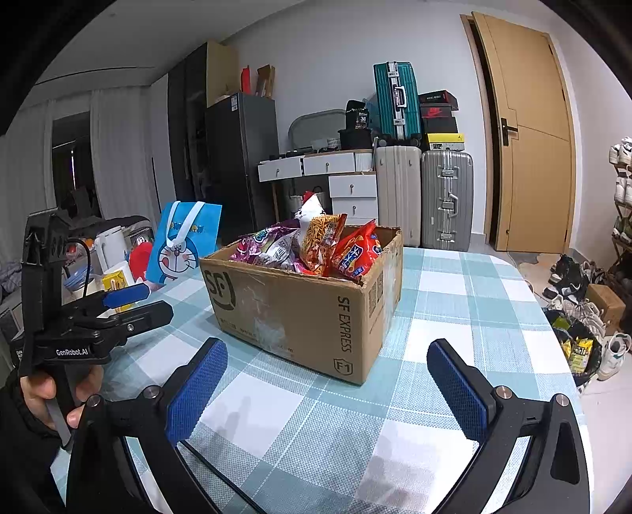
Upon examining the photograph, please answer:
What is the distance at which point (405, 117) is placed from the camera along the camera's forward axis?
4.625ft

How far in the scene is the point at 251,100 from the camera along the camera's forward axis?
1.641m

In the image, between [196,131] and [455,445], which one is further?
[196,131]

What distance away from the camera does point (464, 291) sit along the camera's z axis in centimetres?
33.5

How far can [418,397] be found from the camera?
0.185 metres

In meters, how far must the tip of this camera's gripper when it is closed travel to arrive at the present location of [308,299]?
0.062

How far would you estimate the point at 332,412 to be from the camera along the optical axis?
182 millimetres

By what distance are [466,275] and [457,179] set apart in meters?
1.342

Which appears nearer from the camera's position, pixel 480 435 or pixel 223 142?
pixel 480 435

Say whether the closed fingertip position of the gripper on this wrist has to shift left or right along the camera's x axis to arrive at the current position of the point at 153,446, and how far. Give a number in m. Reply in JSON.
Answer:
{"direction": "left", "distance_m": 0.048}

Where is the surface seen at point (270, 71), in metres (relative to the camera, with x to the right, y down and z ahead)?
(-0.541, -1.925, 1.682)

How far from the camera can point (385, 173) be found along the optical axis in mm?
1606

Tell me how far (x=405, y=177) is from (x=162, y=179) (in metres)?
2.927

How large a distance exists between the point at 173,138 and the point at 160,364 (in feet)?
8.573

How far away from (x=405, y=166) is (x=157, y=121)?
3150mm

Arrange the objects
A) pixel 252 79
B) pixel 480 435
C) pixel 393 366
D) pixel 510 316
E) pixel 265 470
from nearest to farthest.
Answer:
1. pixel 480 435
2. pixel 265 470
3. pixel 393 366
4. pixel 510 316
5. pixel 252 79

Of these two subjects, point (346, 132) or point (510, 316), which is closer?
point (510, 316)

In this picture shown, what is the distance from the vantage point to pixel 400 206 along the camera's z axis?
165.9cm

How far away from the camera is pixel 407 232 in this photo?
5.632 ft

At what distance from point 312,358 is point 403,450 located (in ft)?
0.388

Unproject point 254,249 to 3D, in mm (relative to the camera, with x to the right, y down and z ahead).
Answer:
(-78, -25, 251)

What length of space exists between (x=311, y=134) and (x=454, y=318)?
212.1 cm

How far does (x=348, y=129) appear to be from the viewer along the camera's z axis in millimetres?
1591

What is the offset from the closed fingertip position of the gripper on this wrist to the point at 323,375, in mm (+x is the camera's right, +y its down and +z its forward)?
(-4, 65, 94)

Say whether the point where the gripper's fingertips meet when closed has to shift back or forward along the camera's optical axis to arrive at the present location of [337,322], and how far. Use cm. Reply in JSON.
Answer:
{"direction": "forward", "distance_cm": 5.4}

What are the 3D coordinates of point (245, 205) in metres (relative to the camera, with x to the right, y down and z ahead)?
(-0.704, -0.579, 1.965)

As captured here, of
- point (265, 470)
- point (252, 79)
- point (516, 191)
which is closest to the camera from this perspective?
point (265, 470)
